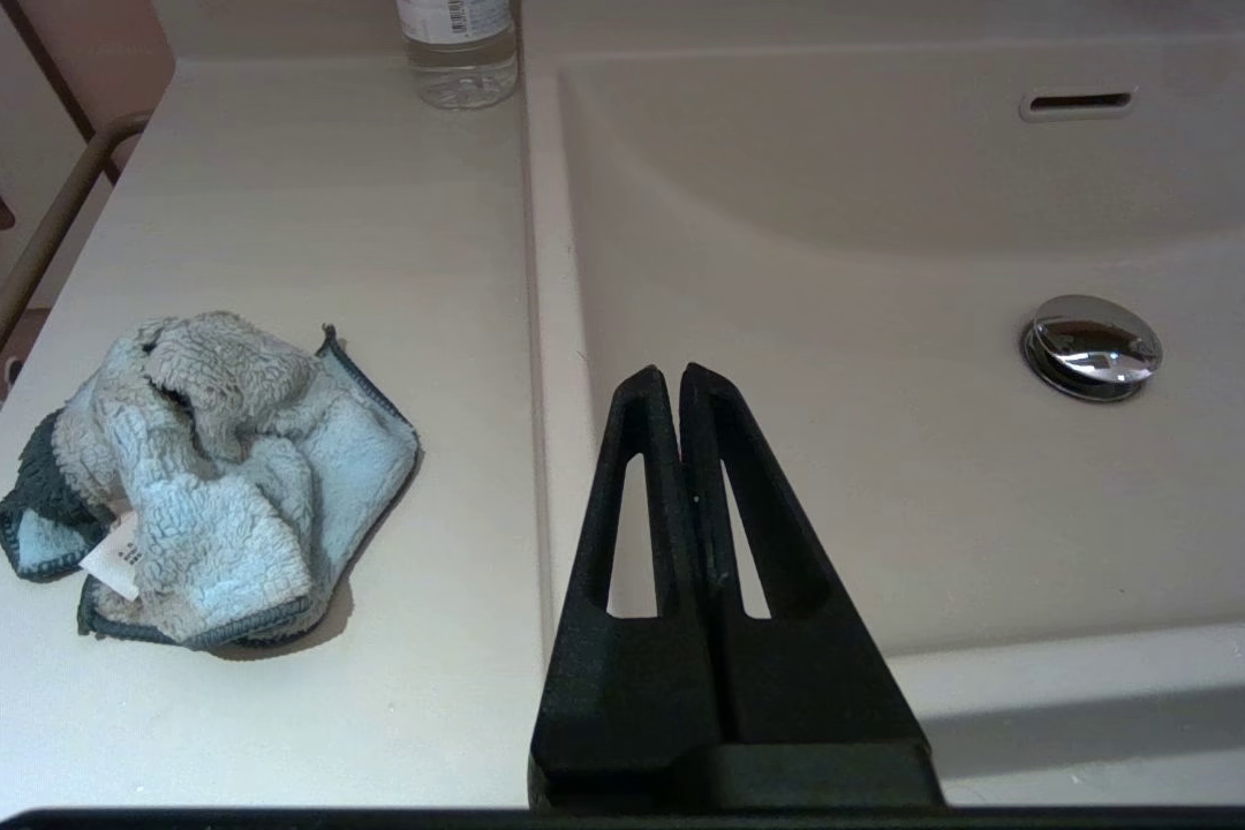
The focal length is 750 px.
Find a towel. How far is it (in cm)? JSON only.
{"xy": [208, 478], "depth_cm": 24.2}
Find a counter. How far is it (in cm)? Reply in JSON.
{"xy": [329, 229], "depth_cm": 39.1}
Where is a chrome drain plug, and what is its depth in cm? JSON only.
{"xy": [1092, 346], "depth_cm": 38.7}
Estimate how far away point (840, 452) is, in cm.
34.4
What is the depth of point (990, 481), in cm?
33.4
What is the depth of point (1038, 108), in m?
0.428
